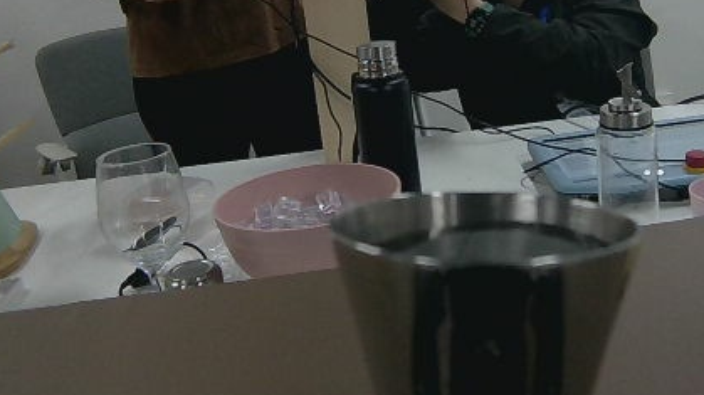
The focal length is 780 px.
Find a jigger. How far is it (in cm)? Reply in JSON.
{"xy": [484, 294], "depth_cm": 15.6}
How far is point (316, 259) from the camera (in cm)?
74.4
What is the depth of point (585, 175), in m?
1.003
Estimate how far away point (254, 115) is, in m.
1.603
